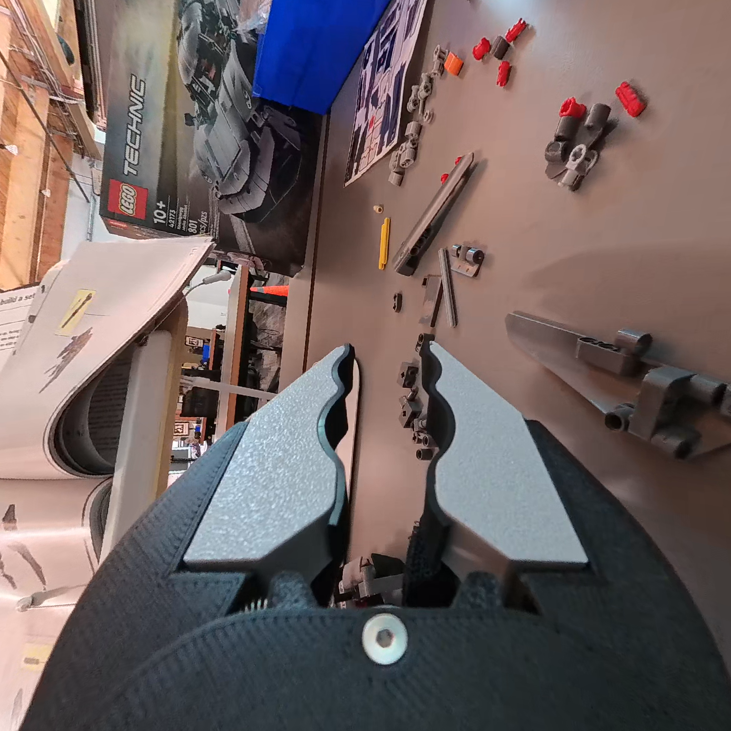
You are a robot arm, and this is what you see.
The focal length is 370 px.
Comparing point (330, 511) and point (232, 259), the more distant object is point (232, 259).
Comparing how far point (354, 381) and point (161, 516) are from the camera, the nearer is point (161, 516).
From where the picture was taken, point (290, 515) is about 7 cm away.
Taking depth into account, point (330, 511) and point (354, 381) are 27 cm apart.
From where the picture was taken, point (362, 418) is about 33 cm away.
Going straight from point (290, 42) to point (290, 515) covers 54 cm.
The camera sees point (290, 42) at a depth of 44 cm.
